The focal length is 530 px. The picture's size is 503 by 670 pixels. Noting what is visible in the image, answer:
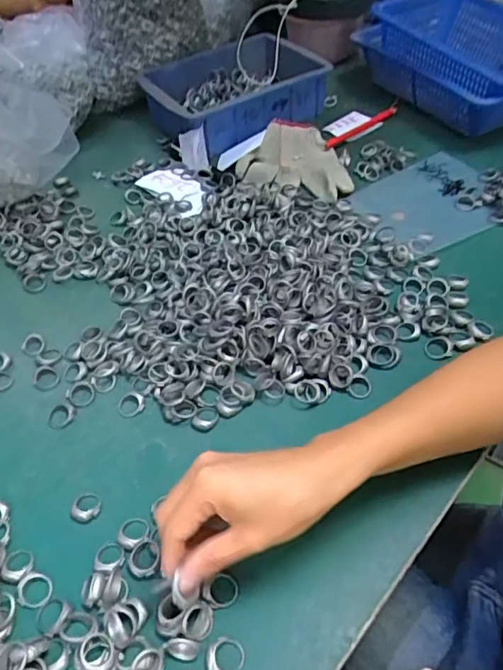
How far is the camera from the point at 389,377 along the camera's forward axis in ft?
1.57

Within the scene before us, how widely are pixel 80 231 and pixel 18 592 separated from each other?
1.385 ft

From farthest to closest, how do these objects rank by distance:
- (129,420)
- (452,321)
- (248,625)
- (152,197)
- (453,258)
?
(152,197)
(453,258)
(452,321)
(129,420)
(248,625)

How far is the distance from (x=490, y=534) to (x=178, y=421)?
1.078ft

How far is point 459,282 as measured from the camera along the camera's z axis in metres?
0.55

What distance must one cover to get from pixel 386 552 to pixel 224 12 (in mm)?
1133

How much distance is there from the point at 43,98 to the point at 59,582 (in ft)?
1.68

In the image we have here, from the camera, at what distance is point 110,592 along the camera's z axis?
0.36m

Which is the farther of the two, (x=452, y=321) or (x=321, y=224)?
(x=321, y=224)

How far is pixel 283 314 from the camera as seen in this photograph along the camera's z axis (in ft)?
1.70

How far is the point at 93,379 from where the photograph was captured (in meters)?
0.49

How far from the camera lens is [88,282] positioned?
596 millimetres

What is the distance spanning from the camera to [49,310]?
57.2 cm

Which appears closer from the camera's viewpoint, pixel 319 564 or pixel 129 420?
pixel 319 564

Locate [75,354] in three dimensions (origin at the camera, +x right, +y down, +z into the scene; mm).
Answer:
(-172, 19, 517)

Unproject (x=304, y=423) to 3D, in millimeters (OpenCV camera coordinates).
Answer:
(46, 78, 464)

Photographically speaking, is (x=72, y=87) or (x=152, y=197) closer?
(x=152, y=197)

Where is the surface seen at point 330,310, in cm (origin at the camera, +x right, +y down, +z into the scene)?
(7.7, -2.4, 51.7)

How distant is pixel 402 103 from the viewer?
82.4 cm

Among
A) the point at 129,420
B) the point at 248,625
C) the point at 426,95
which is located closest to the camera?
the point at 248,625

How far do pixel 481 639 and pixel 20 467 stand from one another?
401mm

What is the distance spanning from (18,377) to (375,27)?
0.80m

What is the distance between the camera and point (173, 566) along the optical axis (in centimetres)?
31.8
